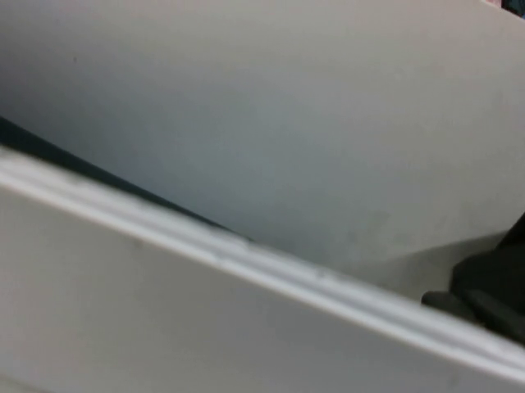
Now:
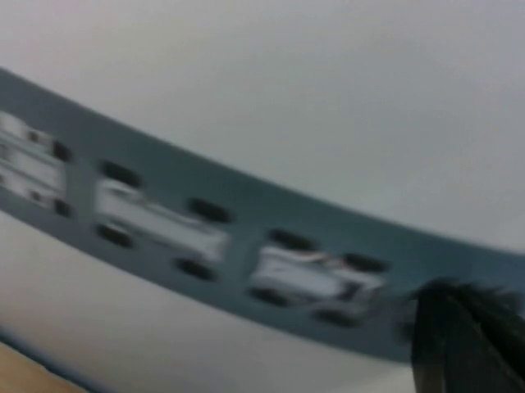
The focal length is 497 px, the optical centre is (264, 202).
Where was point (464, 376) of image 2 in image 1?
on the gripper
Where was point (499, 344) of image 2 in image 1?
on the gripper
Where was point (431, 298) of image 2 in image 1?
on the gripper
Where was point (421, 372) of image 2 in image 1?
on the gripper
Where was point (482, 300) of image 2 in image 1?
on the gripper
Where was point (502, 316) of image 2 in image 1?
on the gripper
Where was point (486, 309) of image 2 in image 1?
on the gripper
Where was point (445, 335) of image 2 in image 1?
on the gripper
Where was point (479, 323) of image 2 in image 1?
on the gripper
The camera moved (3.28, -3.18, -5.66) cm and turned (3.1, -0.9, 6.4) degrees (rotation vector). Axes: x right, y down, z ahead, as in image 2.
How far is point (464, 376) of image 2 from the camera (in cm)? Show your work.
Match in image 1: it moves with the camera, so can't triangulate
Depth ~ 7.8 cm
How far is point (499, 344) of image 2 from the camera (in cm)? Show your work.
Match in image 1: it moves with the camera, so can't triangulate
Depth ~ 8.9 cm
